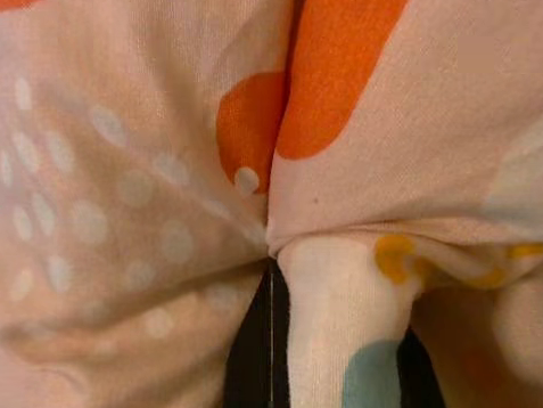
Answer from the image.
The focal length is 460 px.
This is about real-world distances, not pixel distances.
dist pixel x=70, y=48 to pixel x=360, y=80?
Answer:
about 4.4 centimeters
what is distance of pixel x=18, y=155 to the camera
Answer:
about 7.8 centimeters
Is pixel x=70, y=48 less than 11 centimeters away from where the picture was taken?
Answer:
yes
